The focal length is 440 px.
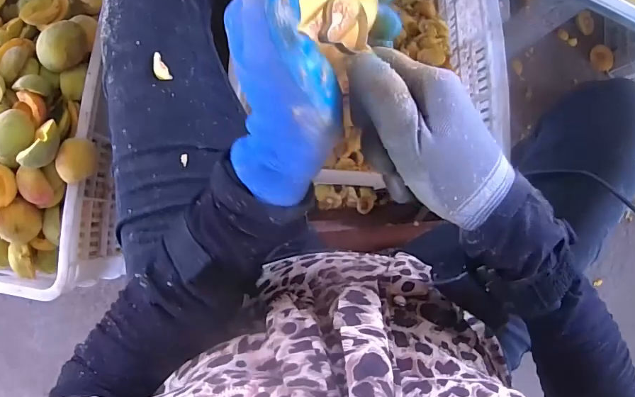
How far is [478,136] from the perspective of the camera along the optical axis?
0.228 meters

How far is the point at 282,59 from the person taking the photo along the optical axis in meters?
0.192

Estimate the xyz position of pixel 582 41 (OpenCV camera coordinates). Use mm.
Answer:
(619, -354, 818)

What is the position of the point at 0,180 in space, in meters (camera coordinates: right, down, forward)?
(-0.382, -0.024, 0.429)

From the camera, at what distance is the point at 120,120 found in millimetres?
374

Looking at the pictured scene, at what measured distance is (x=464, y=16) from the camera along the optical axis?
581mm

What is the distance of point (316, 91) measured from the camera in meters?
0.209

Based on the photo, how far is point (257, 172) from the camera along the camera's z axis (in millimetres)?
232

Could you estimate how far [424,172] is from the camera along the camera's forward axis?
0.228 metres

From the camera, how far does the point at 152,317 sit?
242mm

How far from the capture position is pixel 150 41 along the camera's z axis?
356 mm
